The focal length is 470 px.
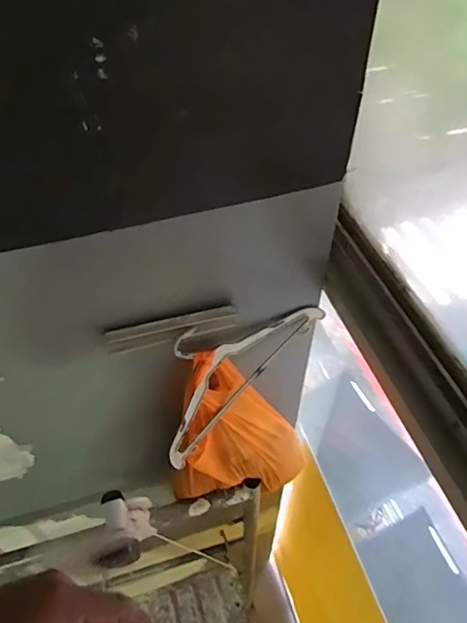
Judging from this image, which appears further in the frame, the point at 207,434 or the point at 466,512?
the point at 207,434

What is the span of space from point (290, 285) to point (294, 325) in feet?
0.382

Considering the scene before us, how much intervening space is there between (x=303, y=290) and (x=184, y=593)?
973 millimetres

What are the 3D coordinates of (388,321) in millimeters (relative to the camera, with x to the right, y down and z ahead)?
(250, 16, 754)

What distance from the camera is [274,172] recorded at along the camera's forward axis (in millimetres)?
652

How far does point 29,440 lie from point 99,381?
0.643 ft

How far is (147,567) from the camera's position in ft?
4.738

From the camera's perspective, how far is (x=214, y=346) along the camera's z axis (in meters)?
0.839

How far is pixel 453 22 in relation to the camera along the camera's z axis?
648mm

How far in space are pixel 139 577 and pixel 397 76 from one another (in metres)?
1.449

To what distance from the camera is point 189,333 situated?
31.57 inches

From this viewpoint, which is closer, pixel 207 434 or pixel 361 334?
pixel 361 334

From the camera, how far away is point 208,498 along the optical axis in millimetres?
1091

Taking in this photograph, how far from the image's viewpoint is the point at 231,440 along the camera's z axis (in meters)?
0.958

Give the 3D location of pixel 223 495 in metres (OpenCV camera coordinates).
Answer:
(-0.023, 0.430, 1.093)

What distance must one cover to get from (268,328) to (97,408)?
0.393 m

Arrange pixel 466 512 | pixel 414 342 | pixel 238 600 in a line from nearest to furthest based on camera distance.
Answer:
pixel 466 512
pixel 414 342
pixel 238 600

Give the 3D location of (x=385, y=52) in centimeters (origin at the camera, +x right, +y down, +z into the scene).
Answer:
(23.5, -40.0, 72.0)

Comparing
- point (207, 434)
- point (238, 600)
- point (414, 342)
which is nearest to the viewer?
point (414, 342)

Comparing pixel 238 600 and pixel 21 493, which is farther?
pixel 238 600

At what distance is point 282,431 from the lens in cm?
102.7

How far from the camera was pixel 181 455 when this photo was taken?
909 millimetres

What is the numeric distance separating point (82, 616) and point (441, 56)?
2.598 feet
